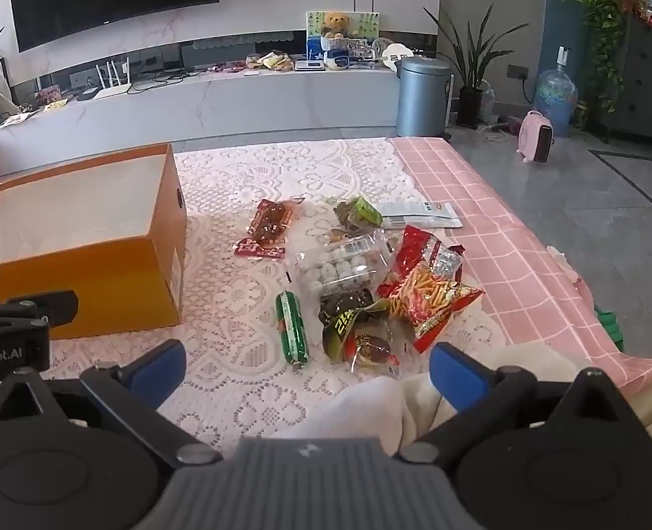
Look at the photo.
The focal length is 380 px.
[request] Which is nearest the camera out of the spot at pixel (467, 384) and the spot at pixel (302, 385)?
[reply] the spot at pixel (467, 384)
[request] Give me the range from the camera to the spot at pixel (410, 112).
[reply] 1.656 m
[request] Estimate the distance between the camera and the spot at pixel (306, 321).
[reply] 0.382 m
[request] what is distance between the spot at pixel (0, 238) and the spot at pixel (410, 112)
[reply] 1.676 m
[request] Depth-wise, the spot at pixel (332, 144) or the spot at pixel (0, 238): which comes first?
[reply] the spot at pixel (0, 238)
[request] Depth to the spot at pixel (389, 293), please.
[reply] 0.385 m
